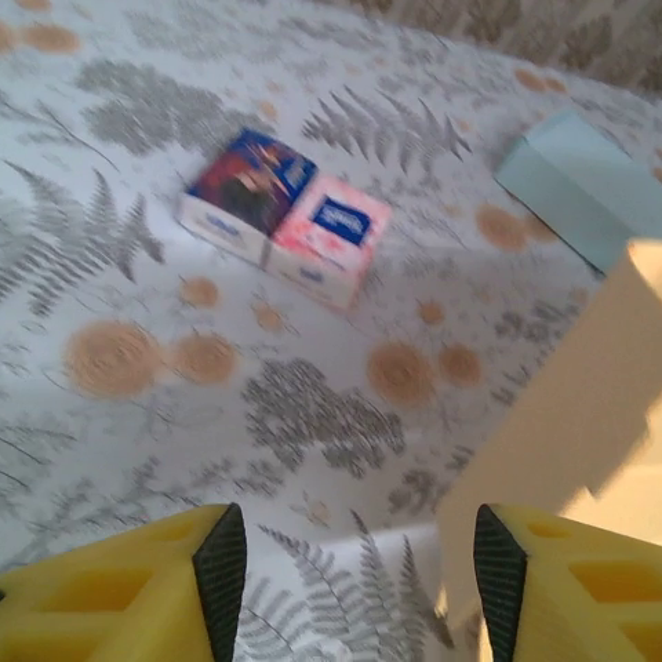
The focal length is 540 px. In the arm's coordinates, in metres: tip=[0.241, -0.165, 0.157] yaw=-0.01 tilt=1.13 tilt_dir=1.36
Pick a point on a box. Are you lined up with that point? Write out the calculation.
Box: pixel (610, 388)
Where the gripper would land if lowered vertically: (216, 634)
Error right in the picture ≈ 0.057 m
Error up in the picture ≈ 0.035 m
Picture right, in the arm's axes = (cos(yaw), sin(yaw)) = (cos(-0.01), sin(-0.01)) = (1.000, -0.010)
Picture up, in the arm's axes = (-sin(yaw), cos(yaw)) = (0.010, 1.000)
Move = error right * picture right + error up * picture up = 0.057 * (1.000, -0.010) + 0.035 * (0.010, 1.000) = (0.057, 0.034) m
Goal = tip + move = (0.241, -0.165) + (0.057, 0.034) = (0.298, -0.131) m
Length of the move = sqrt(0.057^2 + 0.034^2) = 0.066 m
Lined up (within 0.02 m)? 0.066 >= 0.02, so no
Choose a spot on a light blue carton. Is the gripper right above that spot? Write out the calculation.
Light blue carton: pixel (603, 193)
Where the gripper would land if lowered vertically: (216, 634)
Error right in the picture ≈ 0.242 m
Error up in the picture ≈ 0.301 m
Picture right, in the arm's axes = (cos(yaw), sin(yaw)) = (cos(-0.01), sin(-0.01)) = (1.000, -0.010)
Picture up, in the arm's axes = (-sin(yaw), cos(yaw)) = (0.010, 1.000)
Move = error right * picture right + error up * picture up = 0.242 * (1.000, -0.010) + 0.301 * (0.010, 1.000) = (0.245, 0.299) m
Goal = tip + move = (0.241, -0.165) + (0.245, 0.299) = (0.486, 0.134) m
Length of the move = sqrt(0.245^2 + 0.299^2) = 0.387 m
Lined up (within 0.02 m)? 0.387 >= 0.02, so no
